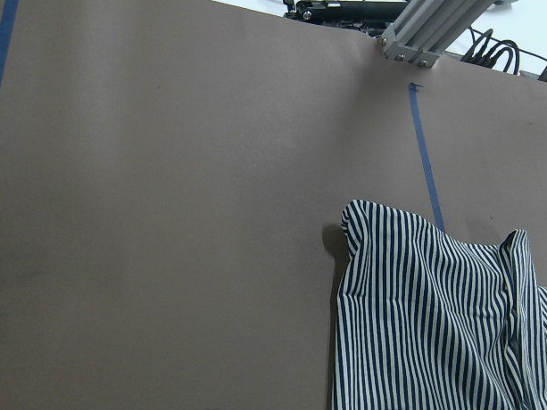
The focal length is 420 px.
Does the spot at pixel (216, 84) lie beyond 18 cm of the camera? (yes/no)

yes

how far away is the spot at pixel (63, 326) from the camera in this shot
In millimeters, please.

~271 mm

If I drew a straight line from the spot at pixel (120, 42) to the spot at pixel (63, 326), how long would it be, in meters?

~0.242 m

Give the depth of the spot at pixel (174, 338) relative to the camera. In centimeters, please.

~29.1 cm

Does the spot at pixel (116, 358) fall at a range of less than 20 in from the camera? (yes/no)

yes

